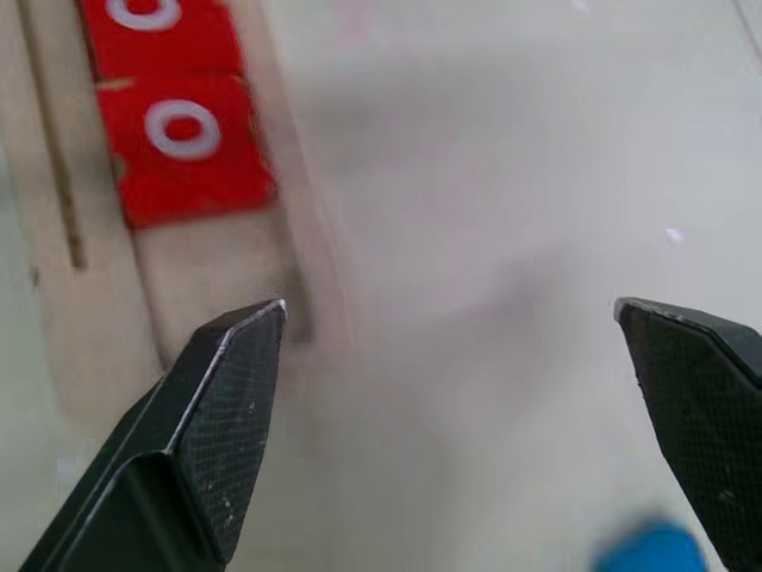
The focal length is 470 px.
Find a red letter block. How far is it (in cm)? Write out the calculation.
Position in the image: (188, 161)
Edge pixels: (172, 77), (201, 215)
Span in pixels = sqrt((201 - 172)^2 + (215 - 77)^2) = 141 px
True span: about 3.2 cm
Depth = focal length * true span / span in pixels = 470 * 3.2 / 141 = 10.7 cm
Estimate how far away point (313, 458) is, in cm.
9.9
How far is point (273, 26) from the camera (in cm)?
12.3
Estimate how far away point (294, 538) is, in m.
0.091
